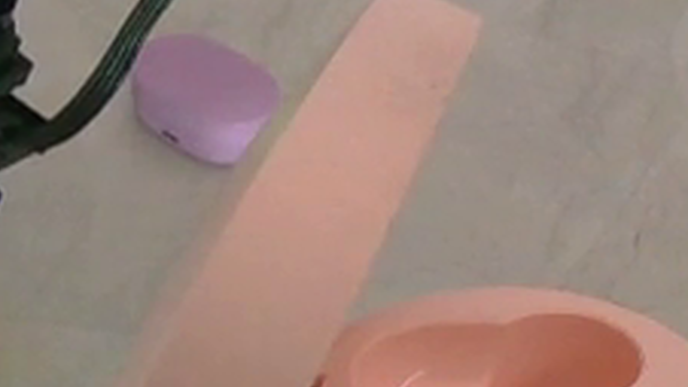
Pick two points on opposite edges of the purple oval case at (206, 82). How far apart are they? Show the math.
Real size: about 4.5 cm
Edges: (169, 145), (229, 46)
Size in pixels = sqrt((229 - 169)^2 + (145 - 46)^2) = 116 px
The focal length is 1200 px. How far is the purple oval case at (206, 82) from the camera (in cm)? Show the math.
Depth = focal length * real size / size in pixels = 1200 * 4.5 / 116 = 46.6 cm
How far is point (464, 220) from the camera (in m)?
0.459
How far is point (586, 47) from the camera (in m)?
0.558
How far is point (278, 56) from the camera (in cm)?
50.6
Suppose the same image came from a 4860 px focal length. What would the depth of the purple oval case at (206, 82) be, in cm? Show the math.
Depth = focal length * real size / size in pixels = 4860 * 4.5 / 116 = 188.5 cm
